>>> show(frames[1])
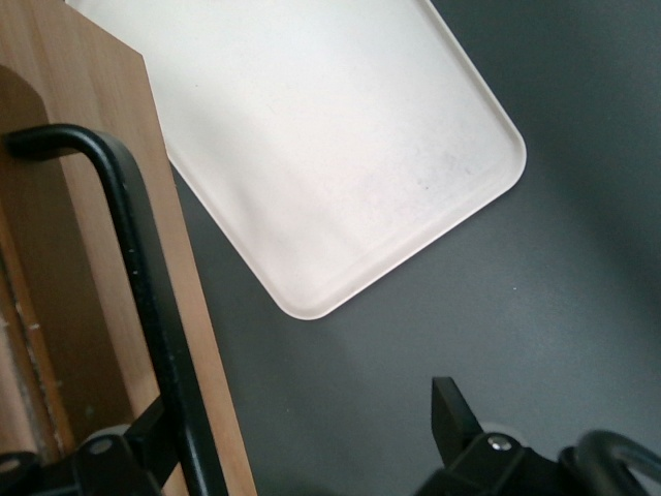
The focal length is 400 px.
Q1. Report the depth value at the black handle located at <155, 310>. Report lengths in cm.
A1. 11.6

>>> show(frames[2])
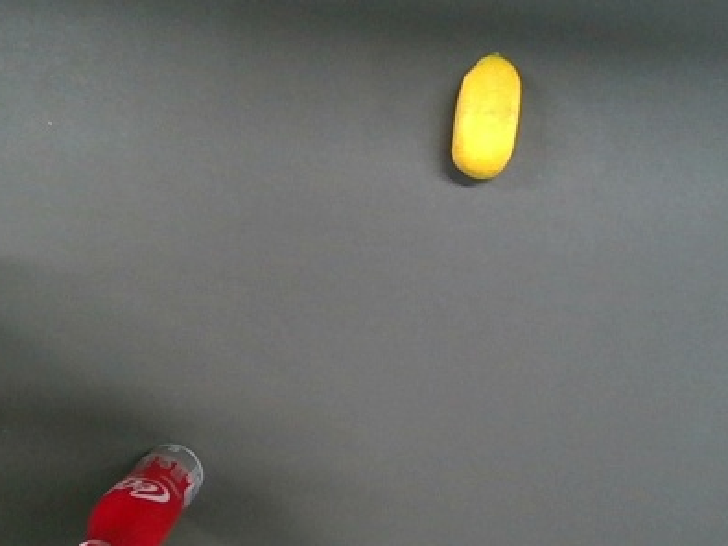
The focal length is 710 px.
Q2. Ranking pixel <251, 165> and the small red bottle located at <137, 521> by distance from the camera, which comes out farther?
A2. pixel <251, 165>

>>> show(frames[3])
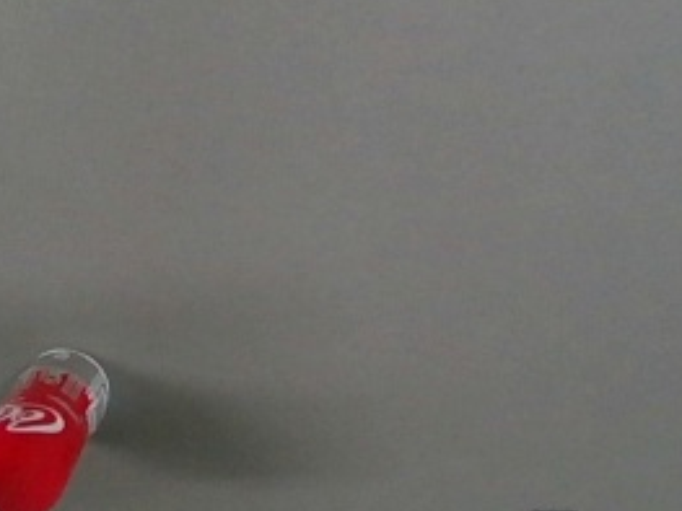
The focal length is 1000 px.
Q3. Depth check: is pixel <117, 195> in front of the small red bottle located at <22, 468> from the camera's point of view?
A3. no

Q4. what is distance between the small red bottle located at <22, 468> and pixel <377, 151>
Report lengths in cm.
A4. 25.6

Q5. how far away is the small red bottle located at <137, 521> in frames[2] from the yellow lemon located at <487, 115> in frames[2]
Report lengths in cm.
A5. 37.2

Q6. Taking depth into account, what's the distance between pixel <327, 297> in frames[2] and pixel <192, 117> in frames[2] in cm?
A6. 17.8

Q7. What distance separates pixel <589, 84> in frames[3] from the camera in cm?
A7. 57.0

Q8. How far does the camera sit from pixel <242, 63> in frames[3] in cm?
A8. 55.7

